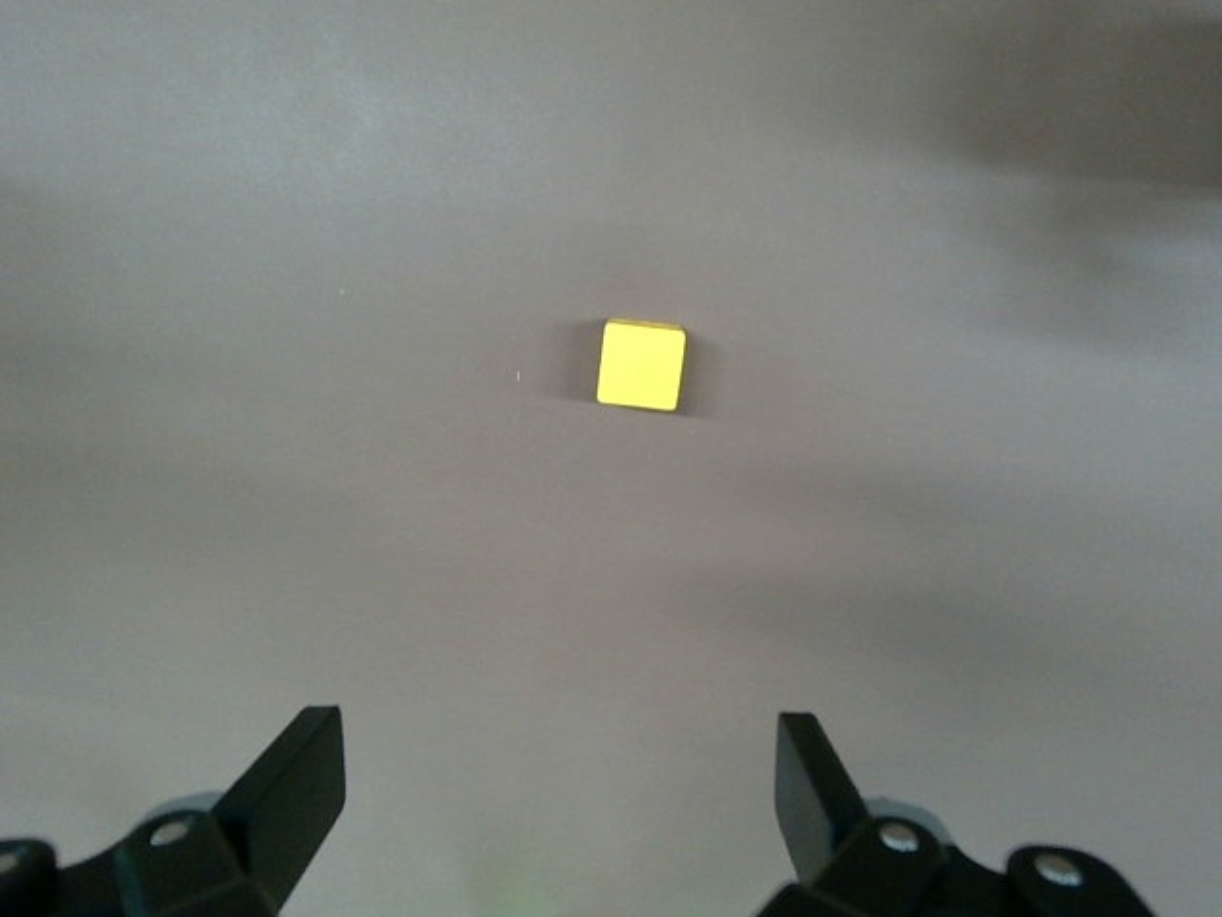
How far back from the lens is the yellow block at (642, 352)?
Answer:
That's 0.455 m.
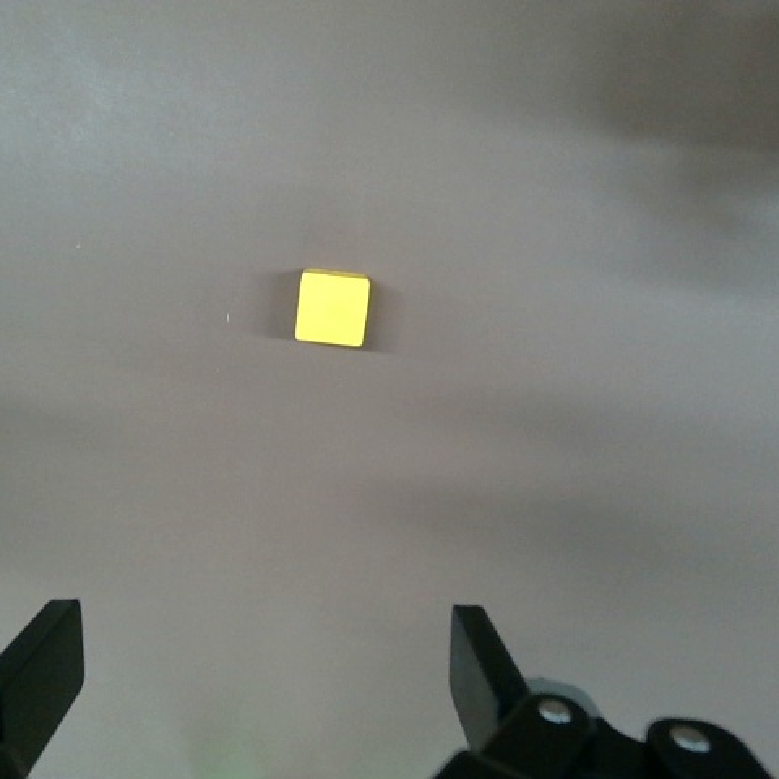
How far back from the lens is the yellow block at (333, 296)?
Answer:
That's 0.455 m.
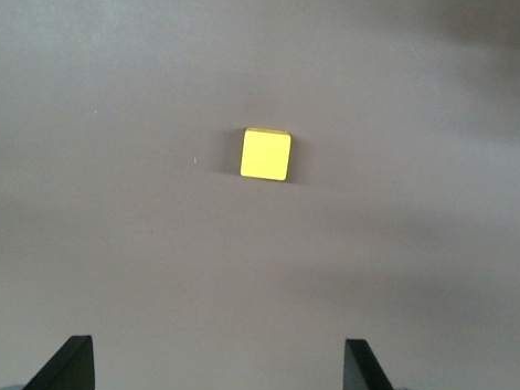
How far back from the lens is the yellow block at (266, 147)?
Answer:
That's 0.462 m.
